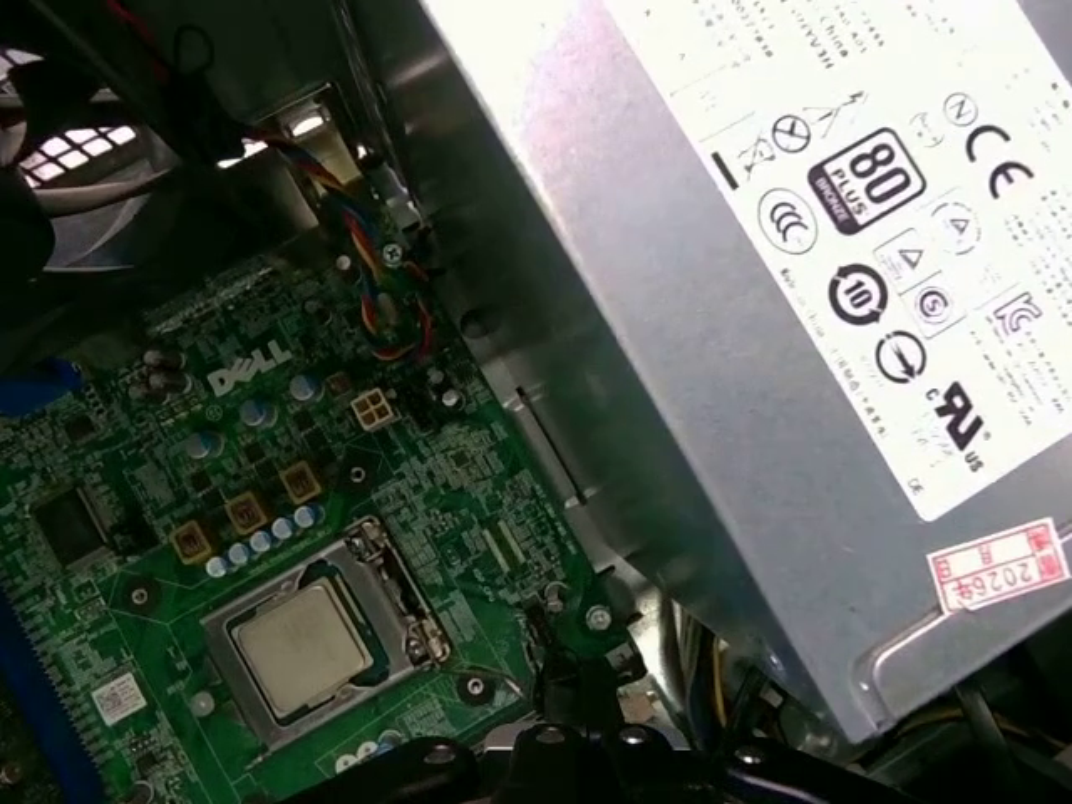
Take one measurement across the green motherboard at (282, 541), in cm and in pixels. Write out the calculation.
True span: about 16.1 cm
Edges: (42, 663), (513, 425)
Span in pixels = sqrt((513 - 42)^2 + (663 - 425)^2) = 528 px
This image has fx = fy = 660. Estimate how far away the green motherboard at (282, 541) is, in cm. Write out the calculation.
Depth = focal length * true span / span in pixels = 660 * 16.1 / 528 = 20.1 cm
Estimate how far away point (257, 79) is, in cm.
15.9
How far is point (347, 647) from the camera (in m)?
0.200
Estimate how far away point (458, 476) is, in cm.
21.1
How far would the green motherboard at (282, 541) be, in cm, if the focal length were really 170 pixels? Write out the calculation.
Depth = focal length * true span / span in pixels = 170 * 16.1 / 528 = 5.2 cm
